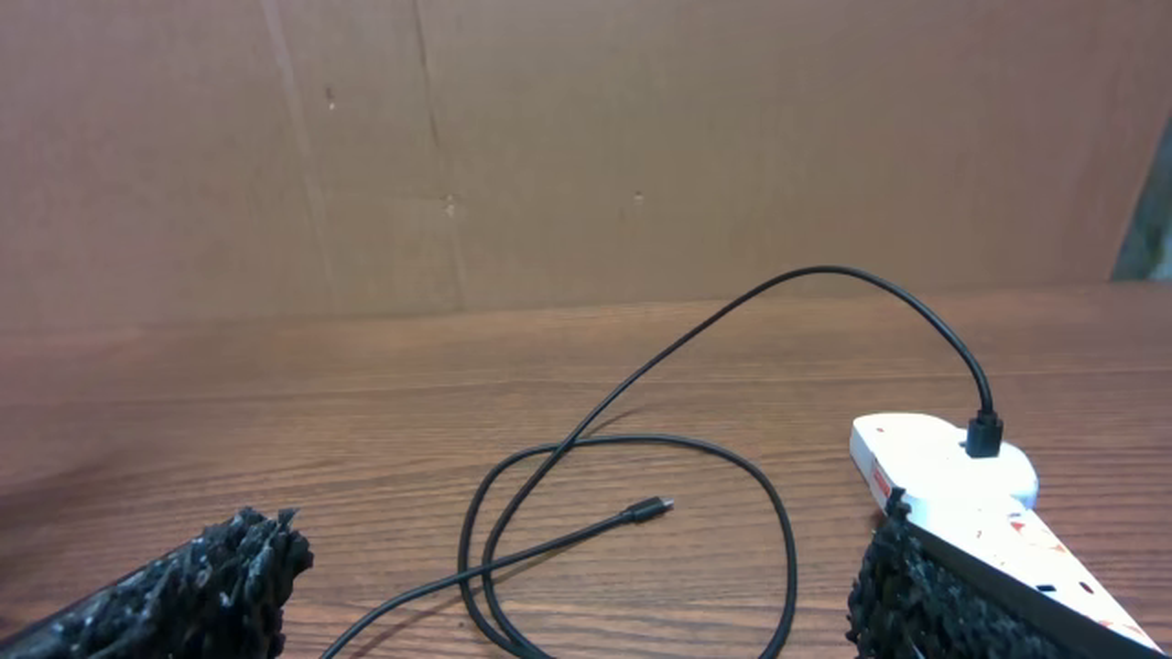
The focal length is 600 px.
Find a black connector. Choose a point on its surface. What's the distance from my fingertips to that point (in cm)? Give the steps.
Where the fingertips would meet: pixel (579, 544), depth ≈ 9.5 cm
Black connector: pixel (982, 445), depth ≈ 28.6 cm
Forward = object depth - fingertip depth = 28.6 - 9.5 = 19.1 cm
Right of the fingertips ≈ 19.5 cm
Down from the fingertips ≈ 2.3 cm
Total distance = √(forward² + right² + down²) = √(19.1² + 19.5² + 2.3²) = 27.4 cm
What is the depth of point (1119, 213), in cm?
57.9
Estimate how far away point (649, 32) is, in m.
0.53
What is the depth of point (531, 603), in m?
0.30
